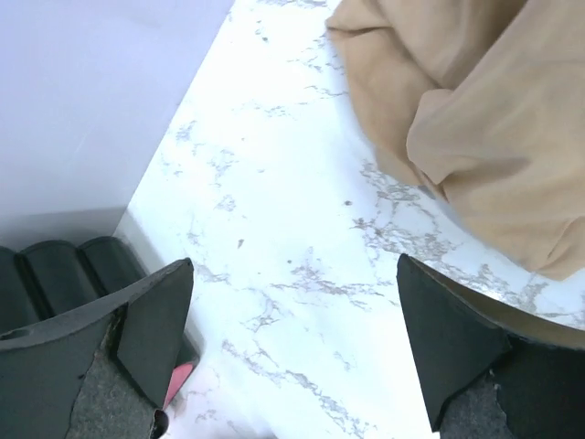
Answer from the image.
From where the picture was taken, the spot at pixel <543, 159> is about 17.2 centimetres away.
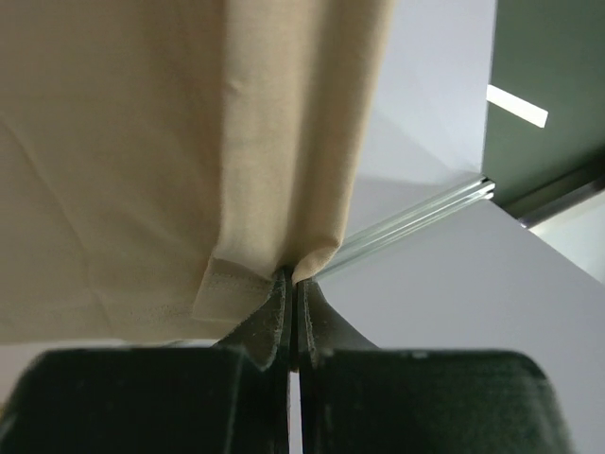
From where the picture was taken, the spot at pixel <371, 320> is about 49.8 centimetres away.
